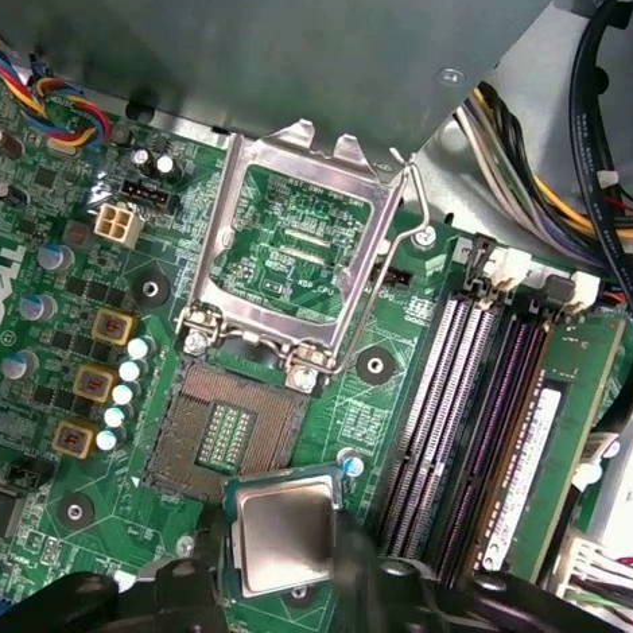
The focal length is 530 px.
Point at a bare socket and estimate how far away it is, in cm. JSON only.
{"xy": [212, 438], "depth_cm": 16.9}
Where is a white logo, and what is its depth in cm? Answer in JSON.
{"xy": [4, 287], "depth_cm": 17.2}
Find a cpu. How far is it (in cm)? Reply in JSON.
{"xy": [284, 532], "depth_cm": 15.8}
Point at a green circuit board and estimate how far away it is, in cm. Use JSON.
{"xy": [367, 371], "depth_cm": 17.0}
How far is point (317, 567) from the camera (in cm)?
16.1
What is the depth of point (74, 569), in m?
0.171
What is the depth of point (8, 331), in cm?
17.2
